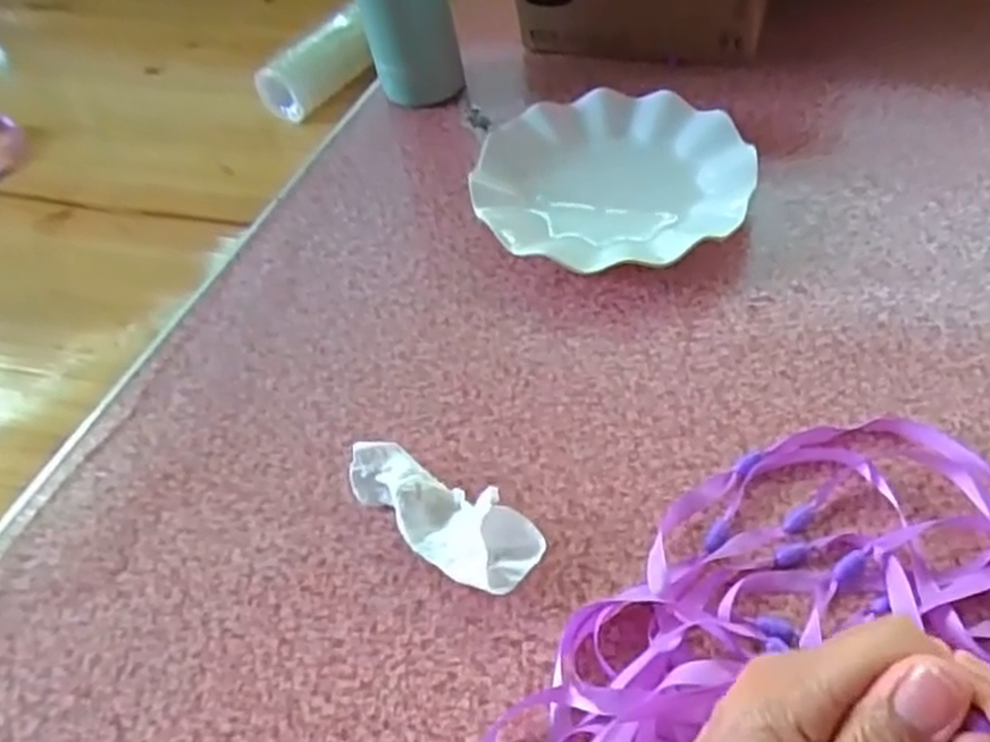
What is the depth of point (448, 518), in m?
0.367
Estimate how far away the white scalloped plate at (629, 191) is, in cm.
53.7
